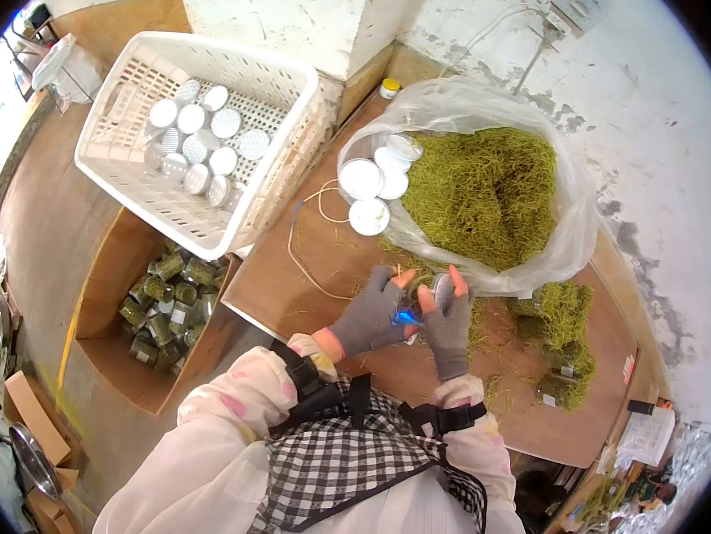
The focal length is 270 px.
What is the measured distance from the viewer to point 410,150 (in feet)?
1.874

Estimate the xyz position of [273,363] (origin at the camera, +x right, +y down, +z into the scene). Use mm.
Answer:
(-104, 122, 321)

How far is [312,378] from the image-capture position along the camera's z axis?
1.145ft

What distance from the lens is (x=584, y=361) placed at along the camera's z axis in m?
0.531

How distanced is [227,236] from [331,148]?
351 mm

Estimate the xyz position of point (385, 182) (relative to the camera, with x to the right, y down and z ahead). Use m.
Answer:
(0.065, -0.183, 0.569)

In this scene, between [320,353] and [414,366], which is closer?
[320,353]

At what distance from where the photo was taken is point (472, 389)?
0.334 m

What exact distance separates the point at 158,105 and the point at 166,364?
3.228 feet

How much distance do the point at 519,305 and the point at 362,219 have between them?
0.447 meters

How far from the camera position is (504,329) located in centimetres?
63.7

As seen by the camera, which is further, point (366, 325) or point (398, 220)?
point (398, 220)

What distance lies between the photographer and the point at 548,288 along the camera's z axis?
0.522 metres

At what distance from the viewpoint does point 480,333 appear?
61.6cm

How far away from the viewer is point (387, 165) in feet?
1.854

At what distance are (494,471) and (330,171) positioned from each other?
63.3cm

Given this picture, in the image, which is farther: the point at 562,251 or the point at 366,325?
the point at 562,251

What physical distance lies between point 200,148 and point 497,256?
0.838 metres

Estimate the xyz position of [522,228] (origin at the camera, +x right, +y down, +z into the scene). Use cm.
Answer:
(44.1, -10.3, 61.8)

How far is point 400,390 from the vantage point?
0.565 metres

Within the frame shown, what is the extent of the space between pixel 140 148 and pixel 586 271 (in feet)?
5.345
